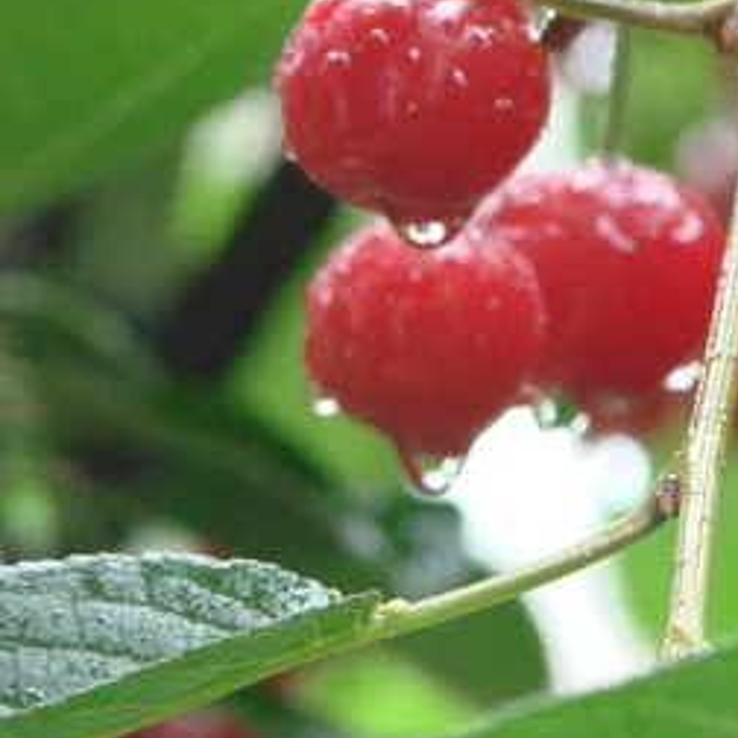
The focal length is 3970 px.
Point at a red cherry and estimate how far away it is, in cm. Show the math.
Location: (411, 95)
Opposite edges: (279, 95), (549, 95)
Size in pixels = 549 - 279 = 270 px
Physical size ≈ 1.9 cm
Depth = focal length · physical size / size in pixels = 3970 · 1.9 / 270 = 27.9 cm
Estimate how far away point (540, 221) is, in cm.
32.0
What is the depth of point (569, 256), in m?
0.32
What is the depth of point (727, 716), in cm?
22.2
